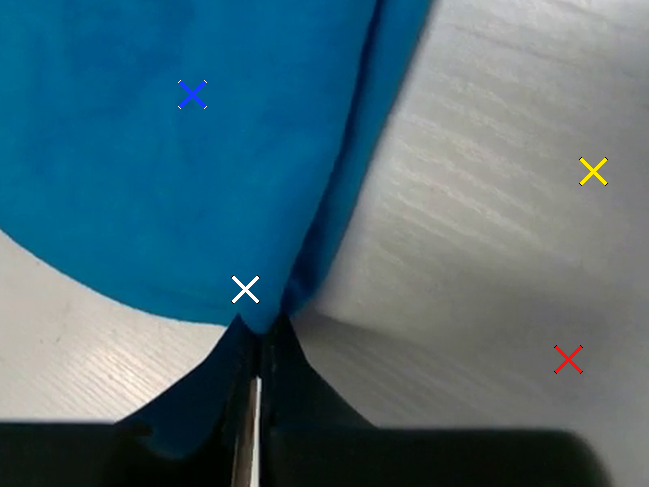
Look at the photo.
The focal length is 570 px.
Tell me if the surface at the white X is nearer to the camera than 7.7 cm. no
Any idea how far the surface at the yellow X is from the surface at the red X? 3.8 cm
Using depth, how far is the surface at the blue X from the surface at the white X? 4.8 cm
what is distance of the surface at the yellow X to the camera 10.3 cm
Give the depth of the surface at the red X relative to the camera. 11.5 cm
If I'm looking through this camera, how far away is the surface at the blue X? 13.2 cm
